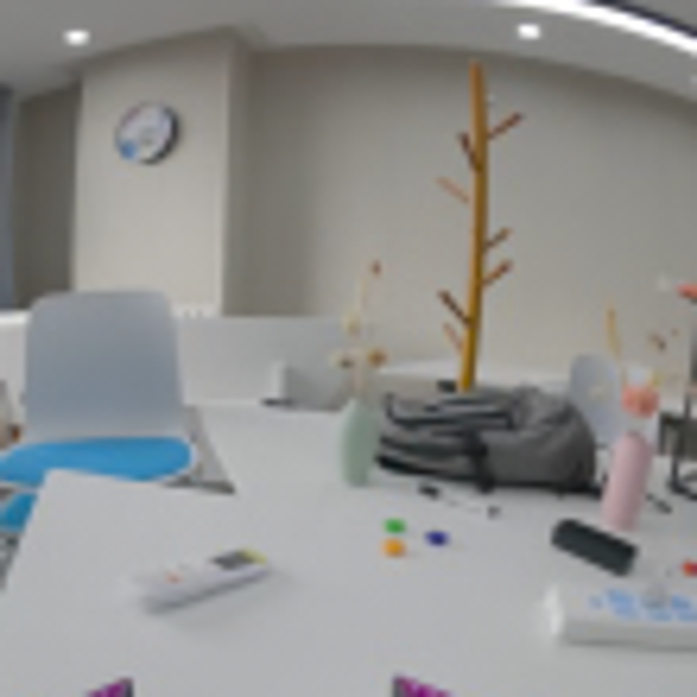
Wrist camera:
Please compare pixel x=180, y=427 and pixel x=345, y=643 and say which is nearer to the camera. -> pixel x=345, y=643
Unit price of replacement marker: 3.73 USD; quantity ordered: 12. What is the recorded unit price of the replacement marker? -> 3.73 USD
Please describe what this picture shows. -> The picture shows an office-like room with a white table bearing a grey bag, two vases and various small items, with a blue-seated chair, a coat stand and a wall clock also in view.
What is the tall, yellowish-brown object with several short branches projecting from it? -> It is a coat stand.
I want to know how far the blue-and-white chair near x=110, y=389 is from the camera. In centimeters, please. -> 134.9 centimetres
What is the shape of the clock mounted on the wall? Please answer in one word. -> Round
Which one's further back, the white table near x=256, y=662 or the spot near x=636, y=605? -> the spot near x=636, y=605
